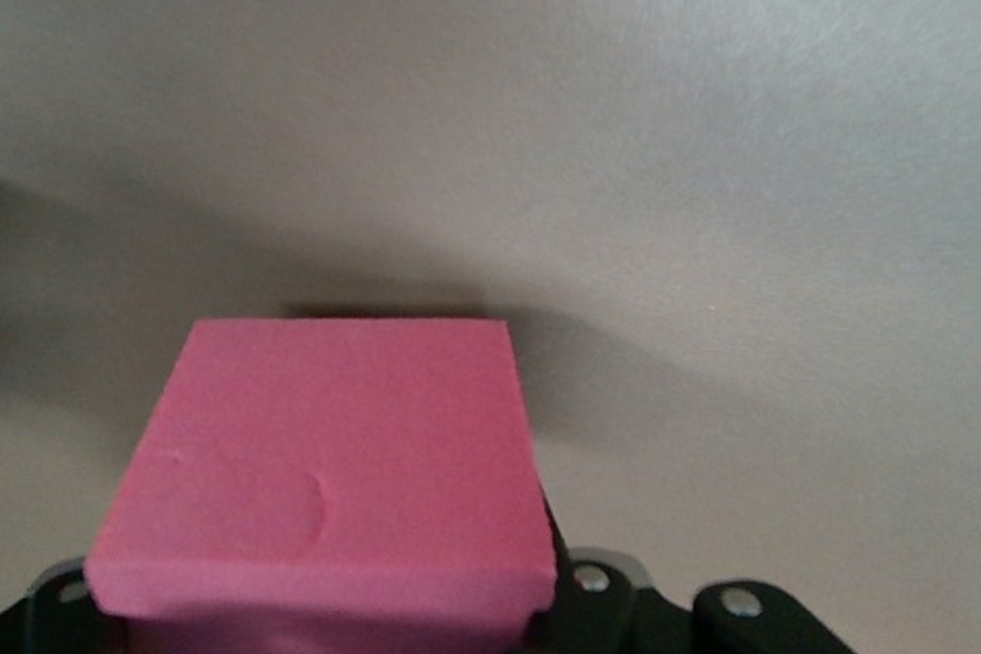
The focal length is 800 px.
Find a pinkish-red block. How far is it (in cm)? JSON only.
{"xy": [328, 530], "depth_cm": 10.5}
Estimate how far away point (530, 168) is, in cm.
15.6
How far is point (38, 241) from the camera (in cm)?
17.0
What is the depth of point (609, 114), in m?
0.152
